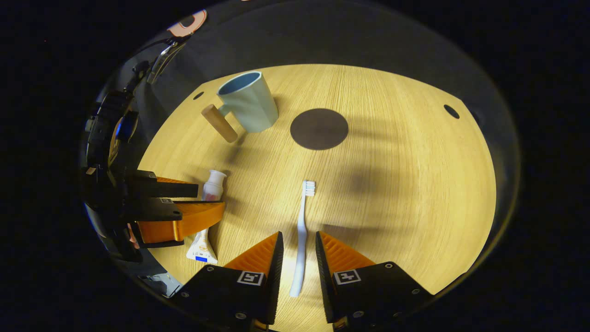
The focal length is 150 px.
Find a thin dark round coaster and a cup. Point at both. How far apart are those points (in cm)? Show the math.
Thin dark round coaster: at (318, 126), depth ~ 22.9 cm
Cup: at (244, 95), depth ~ 16.9 cm
Difference in the image plane ~ 11.3 cm
Depth difference = 22.9 - 16.9 = 6.0 cm
Distance = sqrt(difference in the image plane**2 + depth difference**2) = sqrt(11.3**2 + 6.0**2) = 12.8 cm
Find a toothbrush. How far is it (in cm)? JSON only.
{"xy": [308, 192], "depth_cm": 18.8}
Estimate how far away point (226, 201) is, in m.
0.208
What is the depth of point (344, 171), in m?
0.192
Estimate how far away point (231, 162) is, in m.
0.236
